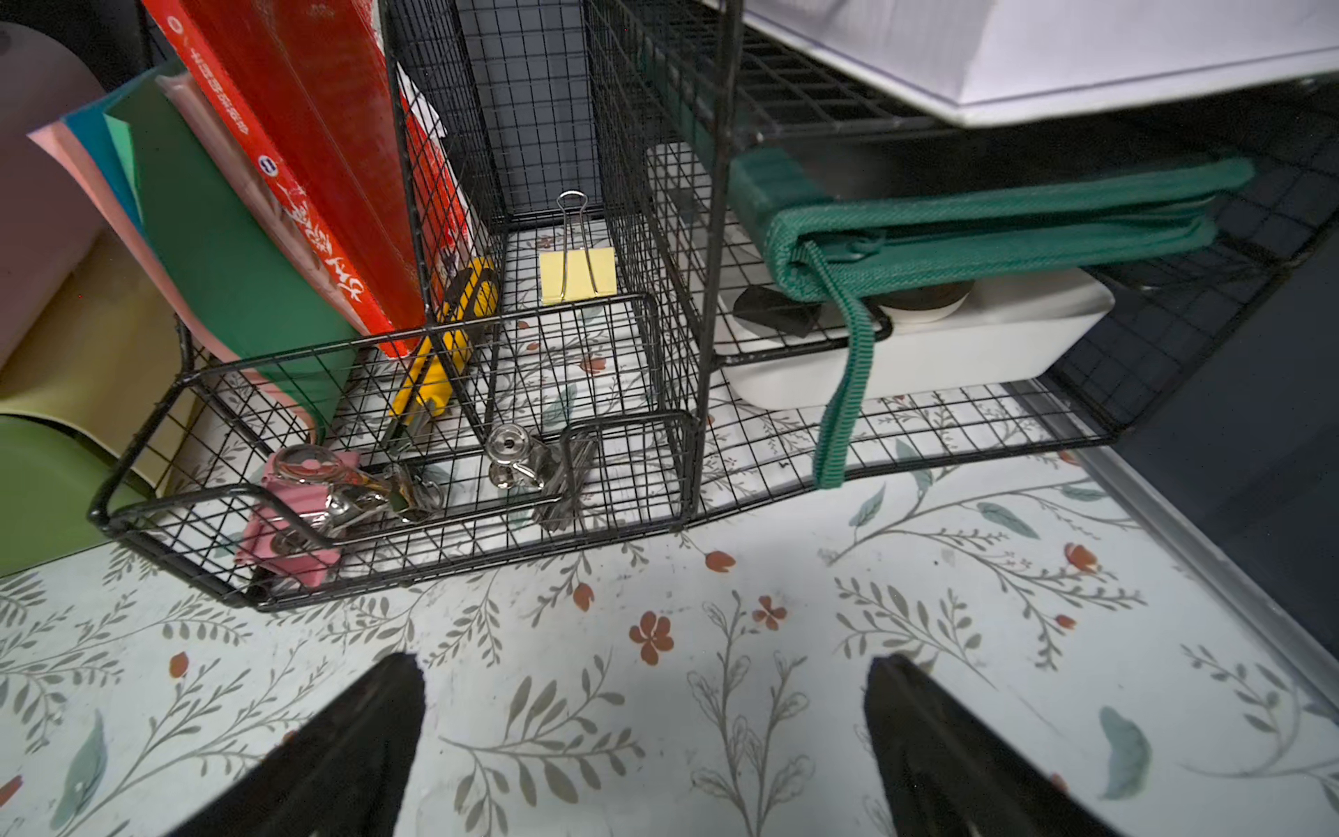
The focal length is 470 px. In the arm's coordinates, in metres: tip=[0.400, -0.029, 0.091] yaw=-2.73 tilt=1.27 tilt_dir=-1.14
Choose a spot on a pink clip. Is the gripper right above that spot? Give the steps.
Pink clip: pixel (291, 529)
Where the gripper would land: (661, 773)
Offset right in the image ~ -0.140 m
Offset up in the image ~ 0.066 m
Image right, in the arm's axes = (cos(yaw), sin(yaw)) = (cos(-2.73), sin(-2.73)) = (-0.916, -0.400)
Image up, in the arm's axes = (-sin(yaw), cos(yaw)) = (0.400, -0.916)
Move = offset right * image right + offset up * image up = -0.140 * (-0.916, -0.400) + 0.066 * (0.400, -0.916) = (0.155, -0.004) m
Target = tip + move = (0.400, -0.029) + (0.155, -0.004) = (0.555, -0.033) m
Distance to move = sqrt(0.155**2 + (-0.004)**2) = 0.155 m
Lined up (within 0.02 m)? 0.155 >= 0.02, so no
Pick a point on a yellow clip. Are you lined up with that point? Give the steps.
Yellow clip: pixel (578, 273)
Where the gripper would land: (661, 773)
Offset right in the image ~ -0.053 m
Offset up in the image ~ 0.252 m
Image right, in the arm's axes = (cos(yaw), sin(yaw)) = (cos(-2.73), sin(-2.73)) = (-0.916, -0.400)
Image up, in the arm's axes = (-sin(yaw), cos(yaw)) = (0.400, -0.916)
Move = offset right * image right + offset up * image up = -0.053 * (-0.916, -0.400) + 0.252 * (0.400, -0.916) = (0.149, -0.210) m
Target = tip + move = (0.400, -0.029) + (0.149, -0.210) = (0.549, -0.239) m
Distance to move = sqrt(0.149**2 + (-0.210)**2) = 0.257 m
Lined up (within 0.02 m)? 0.257 >= 0.02, so no
